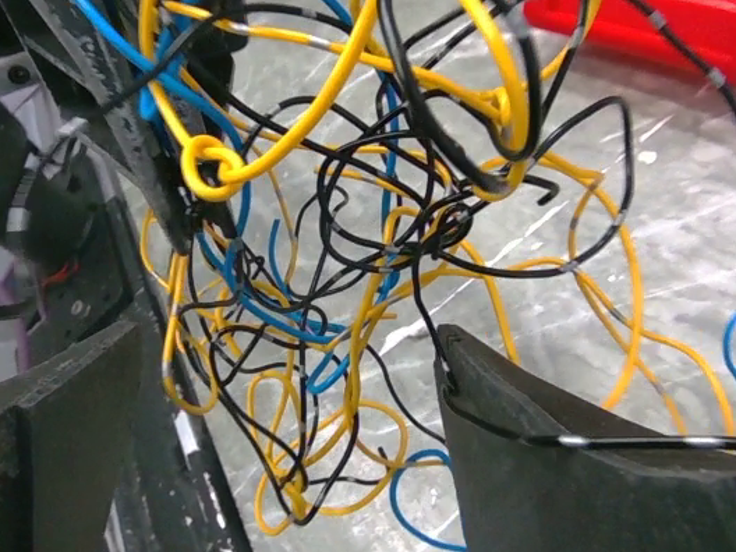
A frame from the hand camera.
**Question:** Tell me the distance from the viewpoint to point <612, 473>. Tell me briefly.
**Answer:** Approximately 6.5 centimeters.

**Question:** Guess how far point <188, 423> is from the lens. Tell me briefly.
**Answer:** Depth: 33.5 centimeters.

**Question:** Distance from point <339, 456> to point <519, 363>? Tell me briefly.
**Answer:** Roughly 9.4 centimeters.

